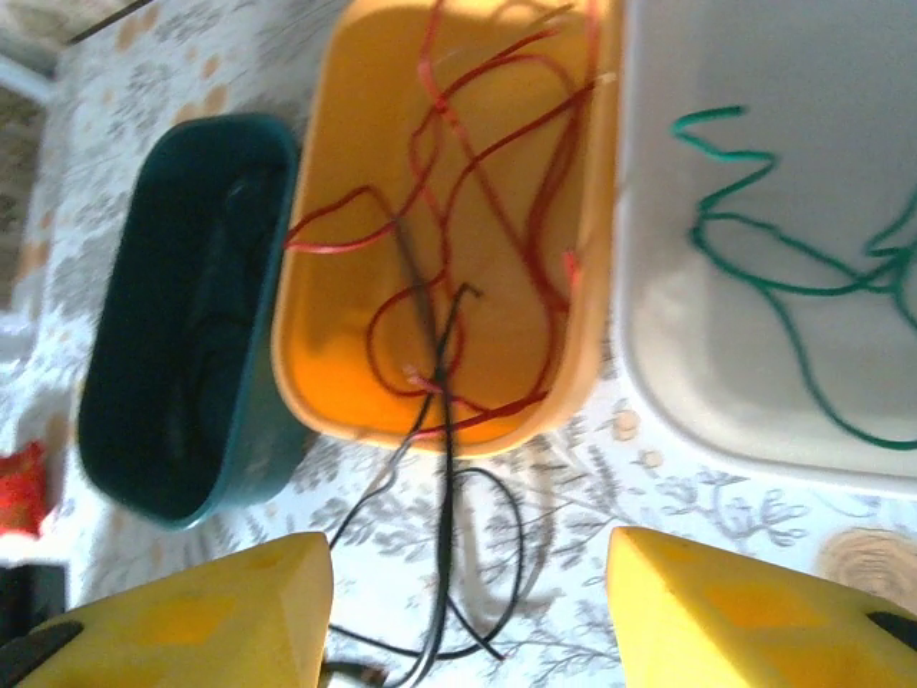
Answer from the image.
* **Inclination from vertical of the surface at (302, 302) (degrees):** 7
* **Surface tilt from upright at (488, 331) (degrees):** 89
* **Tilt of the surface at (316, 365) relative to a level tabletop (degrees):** 82
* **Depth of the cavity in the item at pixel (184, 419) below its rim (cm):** 6.2
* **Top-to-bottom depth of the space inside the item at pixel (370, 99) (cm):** 6.2
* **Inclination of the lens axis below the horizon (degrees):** 58
